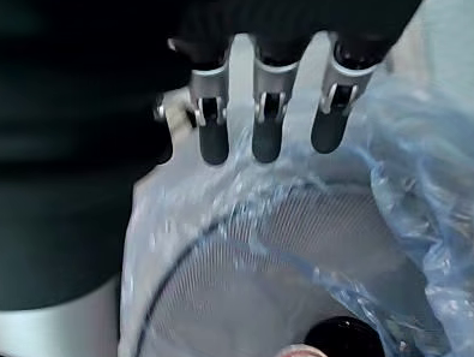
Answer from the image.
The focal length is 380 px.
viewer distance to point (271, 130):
189 mm
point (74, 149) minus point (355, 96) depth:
-129 mm
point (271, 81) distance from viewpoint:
160 mm
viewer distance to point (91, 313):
67 mm
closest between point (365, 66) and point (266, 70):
point (365, 66)
